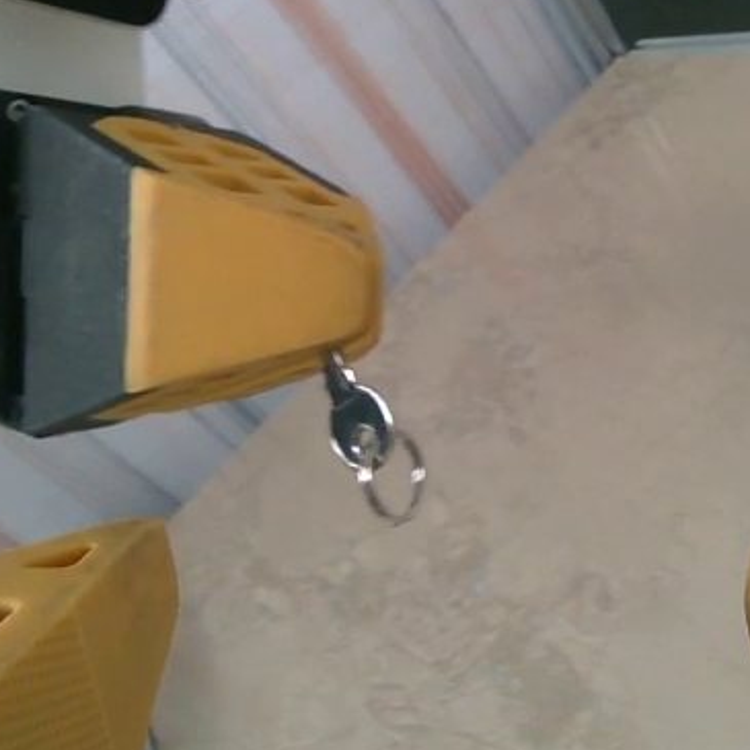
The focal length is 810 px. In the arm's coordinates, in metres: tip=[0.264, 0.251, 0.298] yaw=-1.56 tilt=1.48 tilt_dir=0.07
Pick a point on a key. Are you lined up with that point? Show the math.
Key: at (358, 430)
Going straight down, the gripper lands: below the image
Offset right in the image ≈ -0.024 m
Offset up in the image ≈ 0.036 m
Image right, in the arm's axes = (cos(yaw), sin(yaw)) = (cos(-1.56), sin(-1.56)) = (0.011, -1.000)
Image up, in the arm's axes = (-sin(yaw), cos(yaw)) = (1.000, 0.011)
Move = offset right × image right + offset up × image up = -0.024 × (0.011, -1.000) + 0.036 × (1.000, 0.011) = (0.036, 0.024) m
New position = tip + move = (0.264, 0.251) + (0.036, 0.024) = (0.300, 0.275) m
Distance to move = √(0.036² + 0.024²) = 0.043 m
Lined up (within 0.02 m)? 0.043 ≥ 0.02, so no
